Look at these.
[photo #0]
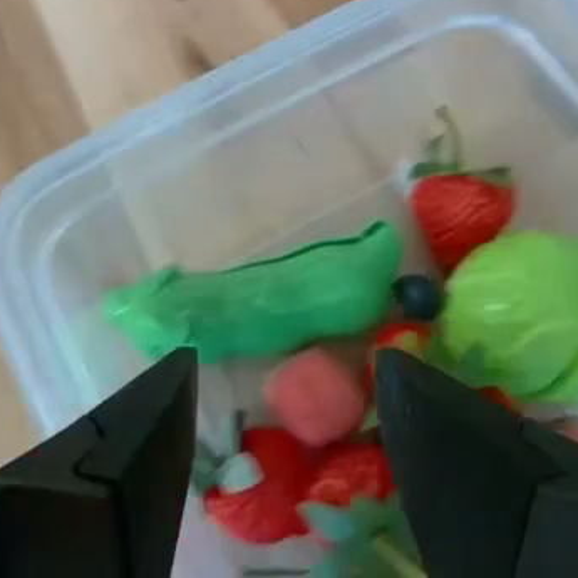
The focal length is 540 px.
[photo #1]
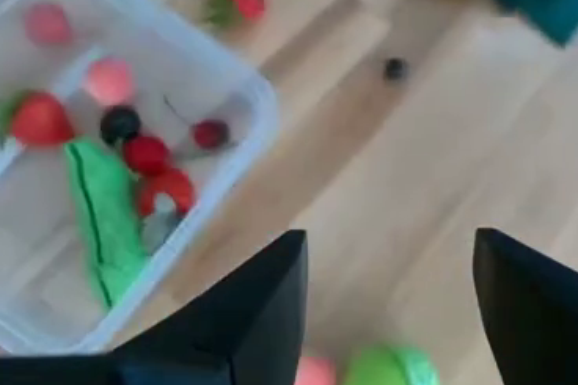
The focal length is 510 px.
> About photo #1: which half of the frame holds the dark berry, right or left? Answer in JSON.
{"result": "left"}
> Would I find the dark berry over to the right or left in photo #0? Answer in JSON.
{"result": "right"}
